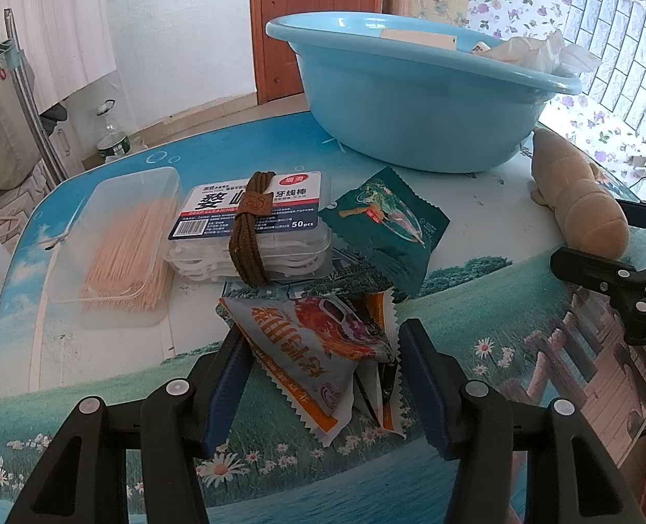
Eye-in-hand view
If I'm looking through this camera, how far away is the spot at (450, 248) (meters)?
The spot at (450, 248) lies at roughly 0.162 m from the camera.
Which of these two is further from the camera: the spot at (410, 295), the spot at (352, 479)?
For the spot at (410, 295) versus the spot at (352, 479), the deeper object is the spot at (410, 295).
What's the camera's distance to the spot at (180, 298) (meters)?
Looking through the camera, the spot at (180, 298) is about 0.142 m away.
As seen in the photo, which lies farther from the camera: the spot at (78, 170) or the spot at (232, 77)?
As for the spot at (78, 170) and the spot at (232, 77), the farther away is the spot at (232, 77).
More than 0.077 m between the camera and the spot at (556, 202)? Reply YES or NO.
YES
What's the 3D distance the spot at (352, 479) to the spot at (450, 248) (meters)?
Measured point to point, the spot at (352, 479) and the spot at (450, 248) are 0.124 m apart.
